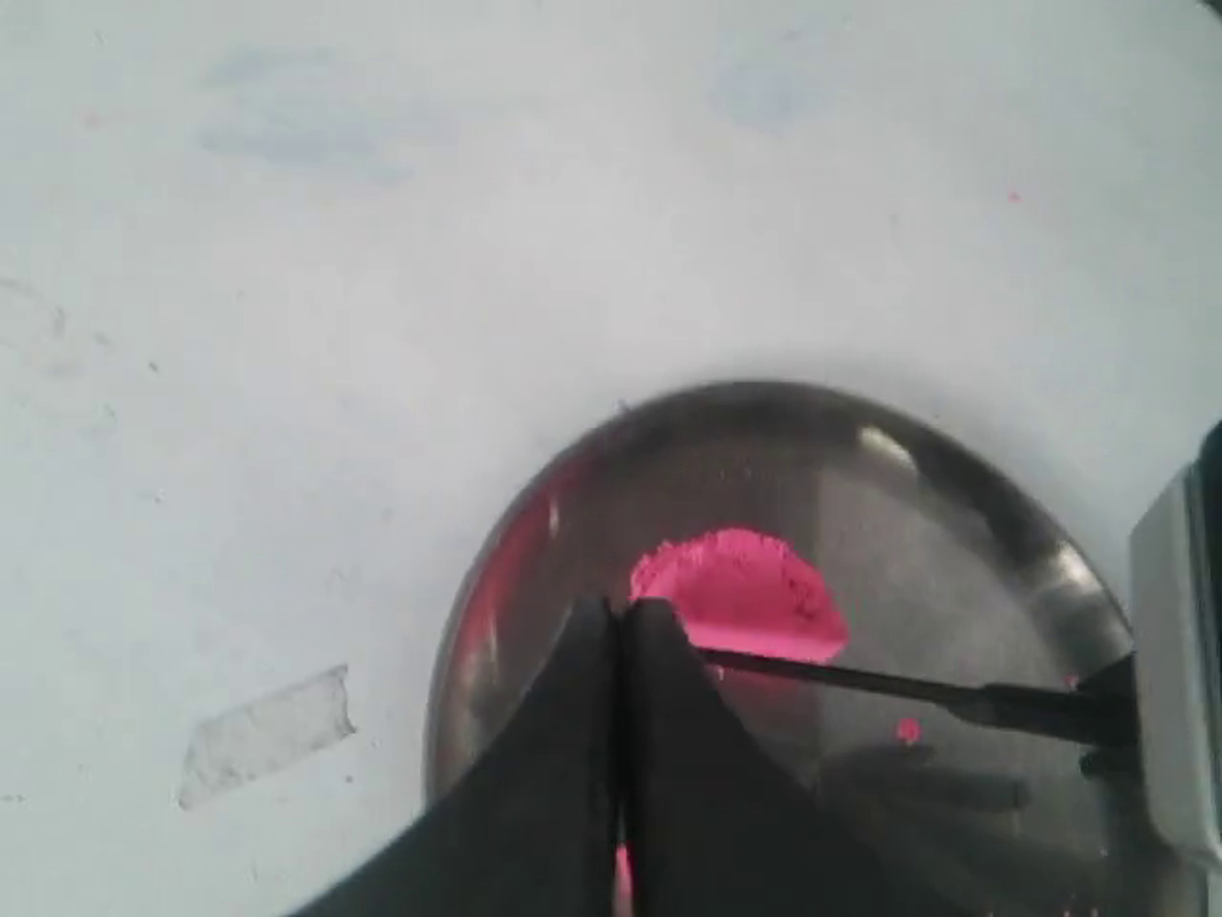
- the pink dough @ column 745, row 593 measured width (centimeters): 4
- length (the pink dough @ column 745, row 593) (centimeters): 7
- the pink dough @ column 745, row 593 depth from viewpoint (centimeters): 31
